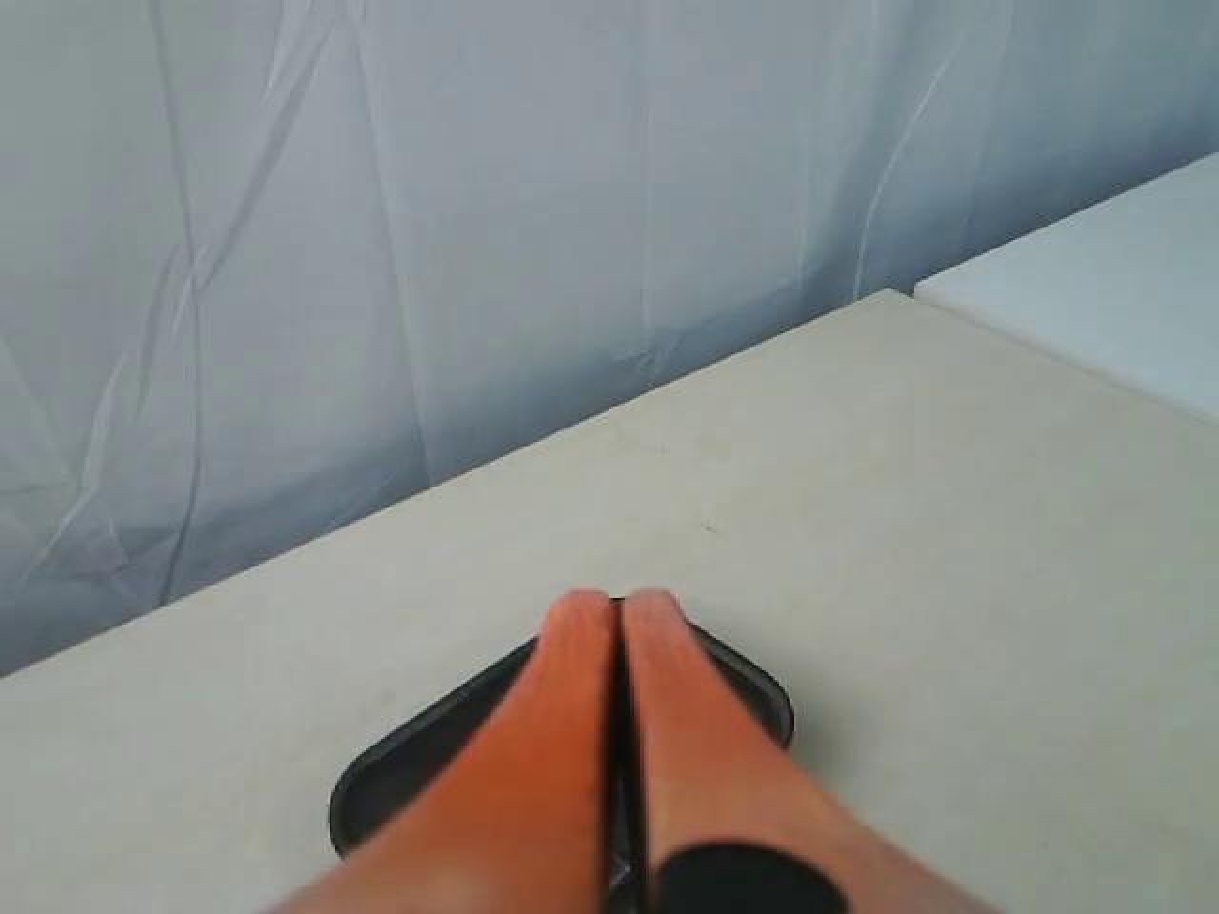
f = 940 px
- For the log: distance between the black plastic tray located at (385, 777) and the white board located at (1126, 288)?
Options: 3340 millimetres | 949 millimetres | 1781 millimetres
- 949 millimetres
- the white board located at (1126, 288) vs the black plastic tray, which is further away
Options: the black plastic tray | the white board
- the white board
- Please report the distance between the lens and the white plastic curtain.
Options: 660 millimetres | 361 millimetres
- 660 millimetres
